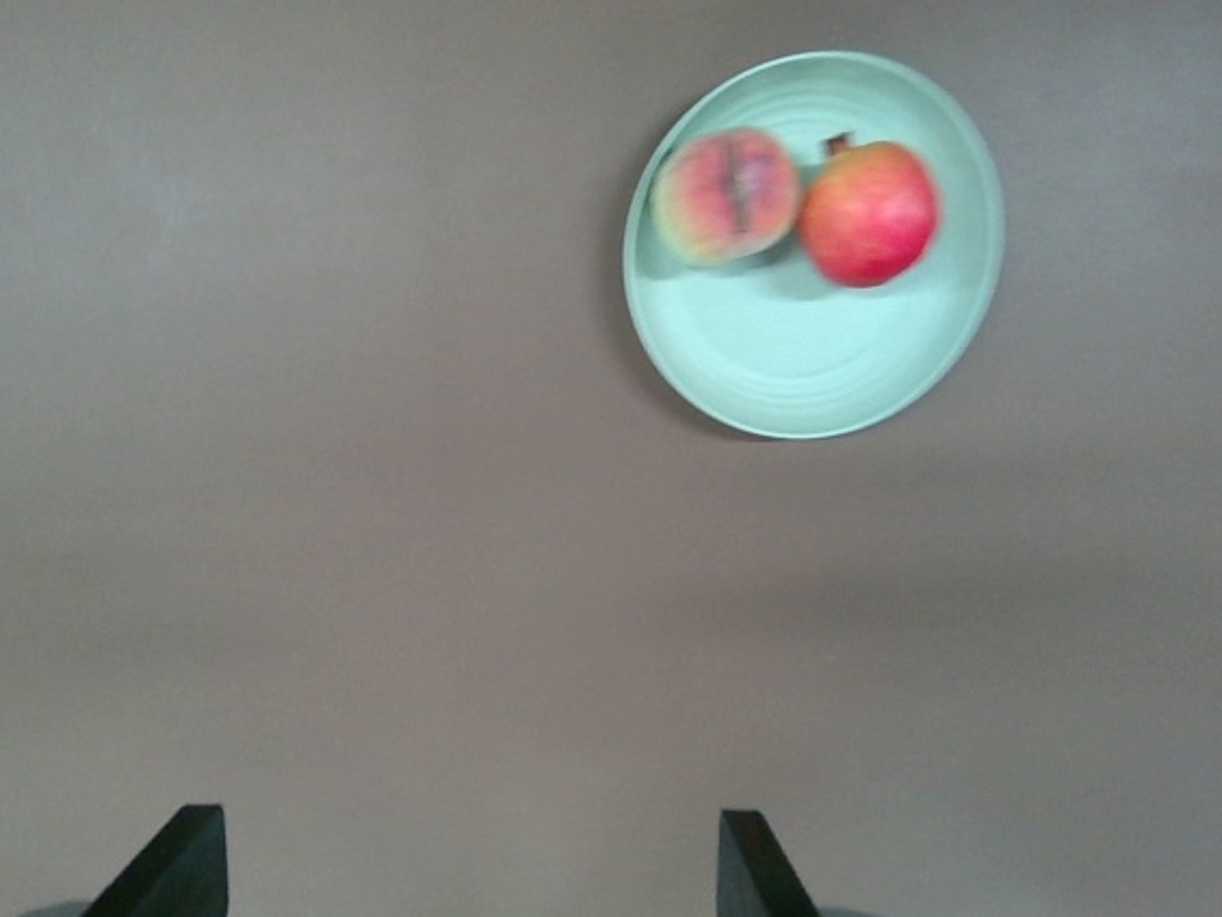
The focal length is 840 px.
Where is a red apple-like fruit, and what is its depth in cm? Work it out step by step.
Location: (729, 194)
Endpoints: (654, 219), (796, 172)
Apparent size = √((796 - 654)² + (219 - 172)²) = 150 px
Physical size ≈ 7.9 cm
Distance from the camera = focal length × physical size / apparent size = 840 × 7.9 / 150 = 44.2 cm
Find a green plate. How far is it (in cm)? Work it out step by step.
Location: (781, 352)
Endpoints: (813, 53), (813, 436)
Apparent size = 436 - 53 = 383 px
Physical size ≈ 22.5 cm
Distance from the camera = focal length × physical size / apparent size = 840 × 22.5 / 383 = 49.3 cm
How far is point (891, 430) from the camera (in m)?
0.55
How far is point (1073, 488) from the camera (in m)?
0.56
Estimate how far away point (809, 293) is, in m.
0.53
